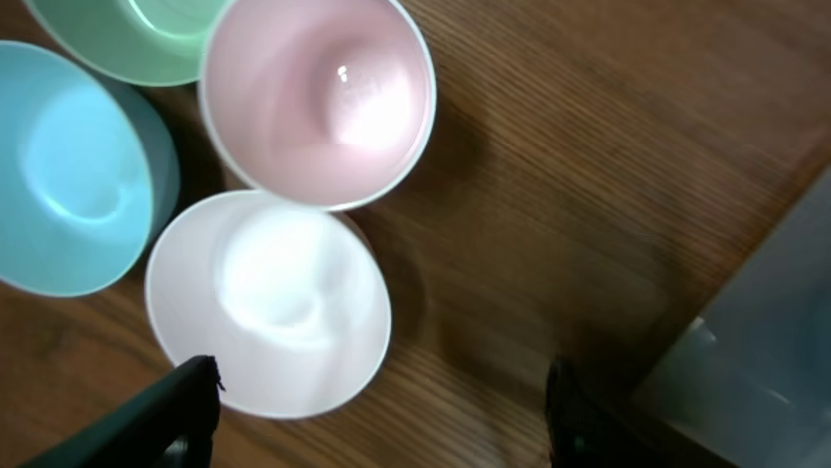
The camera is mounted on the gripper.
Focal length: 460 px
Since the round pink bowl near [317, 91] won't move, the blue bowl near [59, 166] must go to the right in the image to meet it.
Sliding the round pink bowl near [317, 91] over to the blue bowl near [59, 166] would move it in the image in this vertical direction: down.
